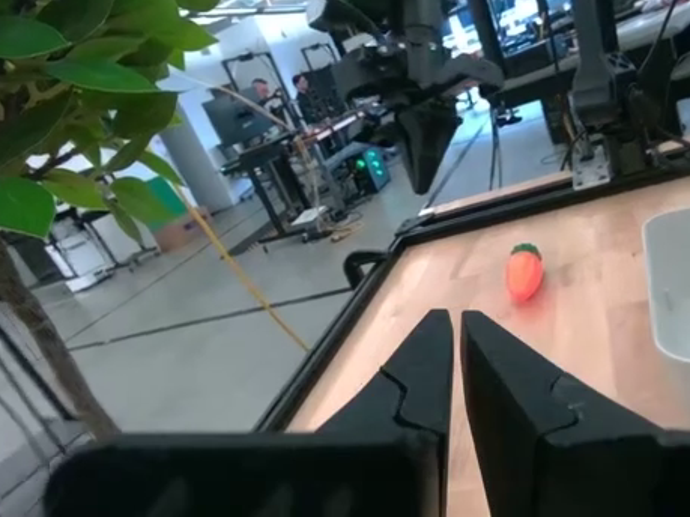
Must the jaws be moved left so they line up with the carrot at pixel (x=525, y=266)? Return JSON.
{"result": false}
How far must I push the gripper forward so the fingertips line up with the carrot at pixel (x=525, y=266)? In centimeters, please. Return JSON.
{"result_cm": 37.8}
